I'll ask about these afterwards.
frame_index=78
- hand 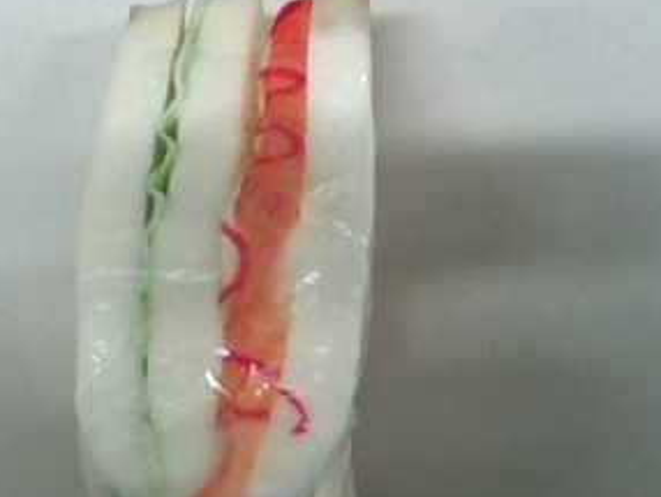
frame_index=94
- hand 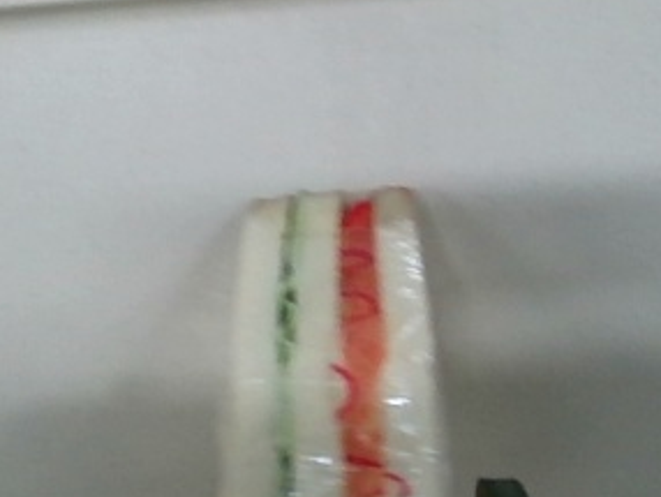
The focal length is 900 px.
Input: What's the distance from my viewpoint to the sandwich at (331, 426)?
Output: 0.192 m from the camera.
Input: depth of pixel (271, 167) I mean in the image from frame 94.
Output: Pixel (271, 167) sits about 0.260 m away.
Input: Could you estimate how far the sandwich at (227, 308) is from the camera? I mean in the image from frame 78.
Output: That's 0.131 m.
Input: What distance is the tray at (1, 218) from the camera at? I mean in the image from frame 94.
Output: It's roughly 0.263 m from the lens.
